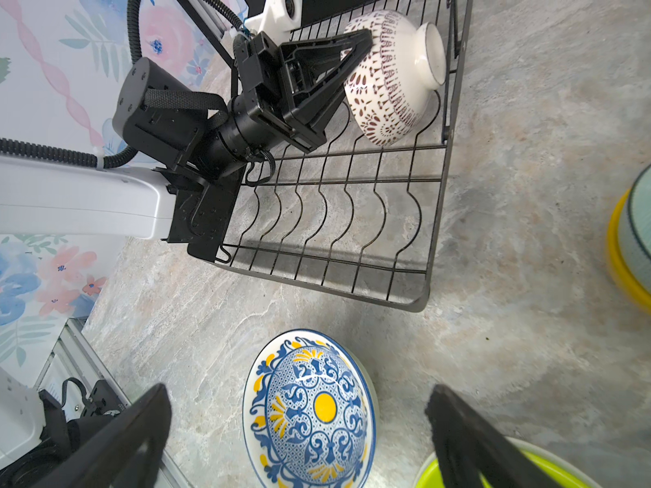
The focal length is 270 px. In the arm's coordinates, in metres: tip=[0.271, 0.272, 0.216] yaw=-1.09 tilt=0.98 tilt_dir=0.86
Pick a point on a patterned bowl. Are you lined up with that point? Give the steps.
Patterned bowl: pixel (309, 400)
Spot straight below the gripper: (406, 384)
Offset right in the picture ≈ -0.087 m
Offset up in the picture ≈ -0.015 m
Picture right, in the arm's axes = (cos(yaw), sin(yaw)) = (cos(-1.09), sin(-1.09)) = (0.462, -0.887)
Picture up, in the arm's axes = (-sin(yaw), cos(yaw)) = (0.887, 0.462)
Move = offset right · picture right + offset up · picture up = -0.087 · (0.462, -0.887) + (-0.015) · (0.887, 0.462) = (-0.053, 0.070) m
Goal = tip + move = (0.271, 0.272) + (-0.053, 0.070) = (0.218, 0.342) m
Distance to move = √((-0.053)² + 0.070²) = 0.088 m
Lined up (within 0.02 m)? 0.088 ≥ 0.02, so no
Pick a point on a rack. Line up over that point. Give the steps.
Rack: pixel (334, 229)
Spot straight below the gripper: (406, 384)
Offset right in the picture ≈ -0.063 m
Offset up in the picture ≈ 0.161 m
Picture right, in the arm's axes = (cos(yaw), sin(yaw)) = (cos(-1.09), sin(-1.09)) = (0.462, -0.887)
Picture up, in the arm's axes = (-sin(yaw), cos(yaw)) = (0.887, 0.462)
Move = offset right · picture right + offset up · picture up = -0.063 · (0.462, -0.887) + 0.161 · (0.887, 0.462) = (0.114, 0.130) m
Goal = tip + move = (0.271, 0.272) + (0.114, 0.130) = (0.385, 0.402) m
Distance to move = √(0.114² + 0.130²) = 0.173 m
Lined up already (within 0.02 m)? 0.173 ≥ 0.02, so no
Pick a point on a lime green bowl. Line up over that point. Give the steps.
Lime green bowl: pixel (559, 470)
Spot straight below the gripper: (406, 384)
Offset right in the picture ≈ 0.084 m
Offset up in the picture ≈ -0.033 m
Picture right, in the arm's axes = (cos(yaw), sin(yaw)) = (cos(-1.09), sin(-1.09)) = (0.462, -0.887)
Picture up, in the arm's axes = (-sin(yaw), cos(yaw)) = (0.887, 0.462)
Move = offset right · picture right + offset up · picture up = 0.084 · (0.462, -0.887) + (-0.033) · (0.887, 0.462) = (0.010, -0.090) m
Goal = tip + move = (0.271, 0.272) + (0.010, -0.090) = (0.281, 0.182) m
Distance to move = √(0.010² + (-0.090)²) = 0.091 m
Lined up already (within 0.02 m)? 0.091 ≥ 0.02, so no
